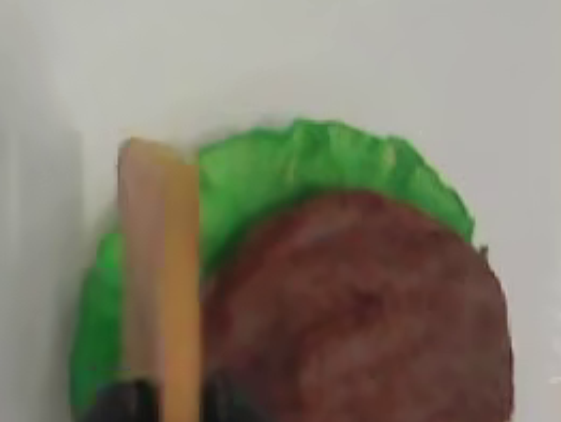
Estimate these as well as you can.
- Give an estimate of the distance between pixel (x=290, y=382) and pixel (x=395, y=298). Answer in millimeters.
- 32 millimeters.
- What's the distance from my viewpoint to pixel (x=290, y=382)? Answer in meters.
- 0.24 meters.
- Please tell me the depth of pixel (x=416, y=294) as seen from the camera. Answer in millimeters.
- 253 millimeters.
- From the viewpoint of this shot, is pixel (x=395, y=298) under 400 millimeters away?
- Yes.
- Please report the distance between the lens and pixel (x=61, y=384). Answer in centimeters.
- 26 centimeters.
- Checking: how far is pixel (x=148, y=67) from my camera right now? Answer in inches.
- 11 inches.
